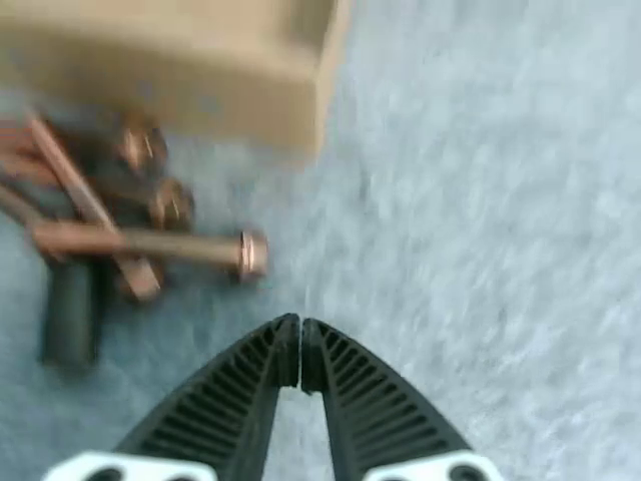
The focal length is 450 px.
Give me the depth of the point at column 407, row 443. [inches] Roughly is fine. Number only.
3

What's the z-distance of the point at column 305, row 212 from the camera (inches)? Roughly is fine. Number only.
7

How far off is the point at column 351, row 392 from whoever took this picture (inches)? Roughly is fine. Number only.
4

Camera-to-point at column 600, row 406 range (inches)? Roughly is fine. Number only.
6

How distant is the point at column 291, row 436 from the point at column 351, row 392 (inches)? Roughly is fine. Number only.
3

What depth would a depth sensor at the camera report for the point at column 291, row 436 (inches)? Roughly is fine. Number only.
6

